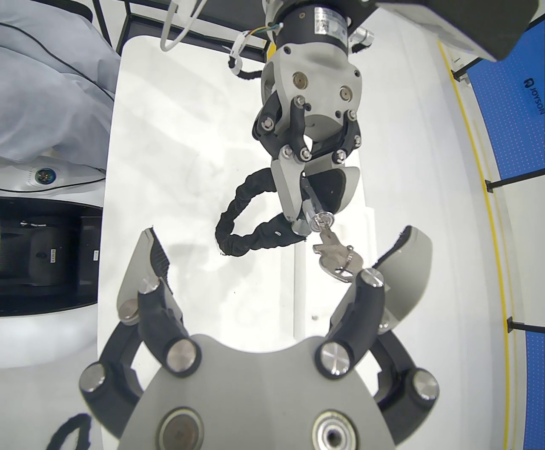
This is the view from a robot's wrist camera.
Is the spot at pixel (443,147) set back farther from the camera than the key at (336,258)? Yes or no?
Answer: Yes
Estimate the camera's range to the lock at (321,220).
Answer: ~14.2 cm
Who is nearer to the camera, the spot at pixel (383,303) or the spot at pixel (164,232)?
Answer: The spot at pixel (383,303)
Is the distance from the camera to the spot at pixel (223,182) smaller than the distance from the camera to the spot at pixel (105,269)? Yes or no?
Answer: No
